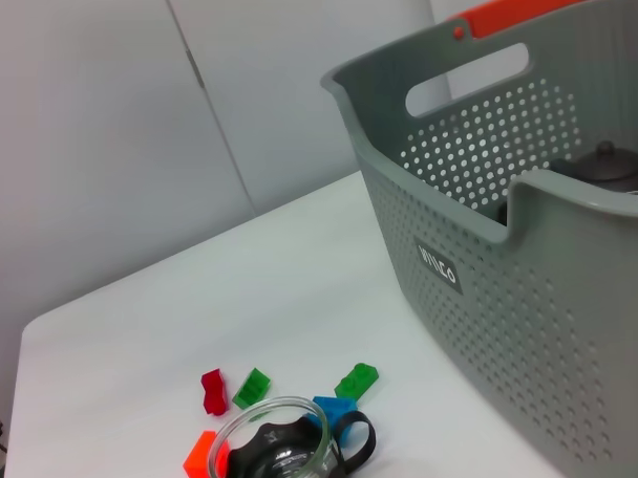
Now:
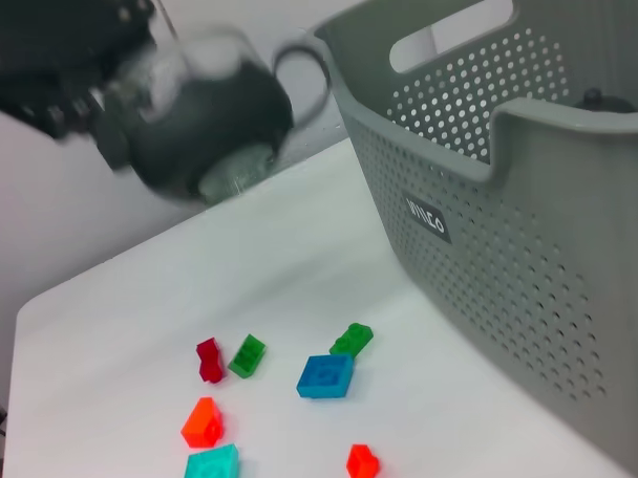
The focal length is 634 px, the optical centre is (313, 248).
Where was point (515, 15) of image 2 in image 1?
[531, 65]
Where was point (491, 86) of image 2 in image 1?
[504, 133]
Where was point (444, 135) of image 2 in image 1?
[456, 179]
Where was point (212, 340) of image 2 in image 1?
[217, 371]
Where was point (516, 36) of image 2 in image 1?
[531, 85]
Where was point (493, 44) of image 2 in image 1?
[508, 92]
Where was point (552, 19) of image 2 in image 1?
[567, 70]
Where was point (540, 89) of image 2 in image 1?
[553, 138]
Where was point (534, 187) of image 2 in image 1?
[549, 254]
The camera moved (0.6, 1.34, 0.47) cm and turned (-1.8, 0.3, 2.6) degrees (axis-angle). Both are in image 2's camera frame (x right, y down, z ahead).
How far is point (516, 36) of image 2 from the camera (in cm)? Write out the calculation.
Match in image 1: (531, 85)
Lens distortion: small
Corrected for the turn = (531, 85) rotated by (1.8, -0.3, -2.6) degrees = (521, 54)
Parallax in y = 54 - 36 = 18 px
Pixels from centre = 54 - 248 = -194 px
Depth = (focal length * move down - pixels from centre * move ahead) / parallax = (634 * 1.34 - (-194) * 0.47) / 18 = (849.56 - (-91.18)) / 18 = 940.74 / 18 = 52.3 cm
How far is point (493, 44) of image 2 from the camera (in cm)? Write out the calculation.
Match in image 1: (508, 92)
Lens distortion: small
Corrected for the turn = (508, 92) rotated by (1.8, -0.3, -2.6) degrees = (498, 62)
Parallax in y = 62 - 44 = 18 px
Pixels from centre = 62 - 248 = -186 px
Depth = (focal length * move down - pixels from centre * move ahead) / parallax = (634 * 1.34 - (-186) * 0.47) / 18 = (849.56 - (-87.42)) / 18 = 936.98 / 18 = 52.1 cm
